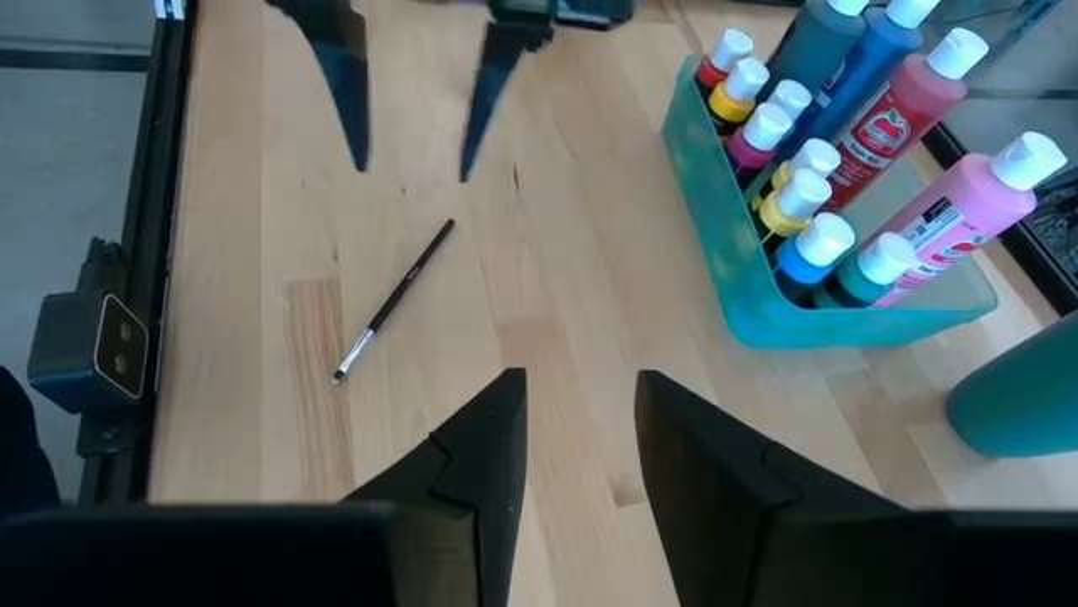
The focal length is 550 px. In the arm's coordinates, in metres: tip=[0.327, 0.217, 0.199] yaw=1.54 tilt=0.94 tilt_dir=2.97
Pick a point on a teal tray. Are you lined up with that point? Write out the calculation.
Teal tray: pixel (768, 322)
Going straight down, the gripper lands at: (479, 550)
Gap right in the picture: about 0.184 m
Gap up in the picture: about 0.142 m
Picture right, in the arm's axes = (cos(yaw), sin(yaw)) = (cos(1.54), sin(1.54)) = (0.031, 1.000)
Picture up, in the arm's axes = (-sin(yaw), cos(yaw)) = (-1.000, 0.031)
Move = gap right * picture right + gap up * picture up = 0.184 * (0.031, 1.000) + 0.142 * (-1.000, 0.031) = (-0.136, 0.188) m
New position = tip + move = (0.327, 0.217) + (-0.136, 0.188) = (0.191, 0.405) m
Distance to move = sqrt((-0.136)^2 + 0.188^2) = 0.232 m
Lined up (within 0.02 m)? 0.232 >= 0.02, so no
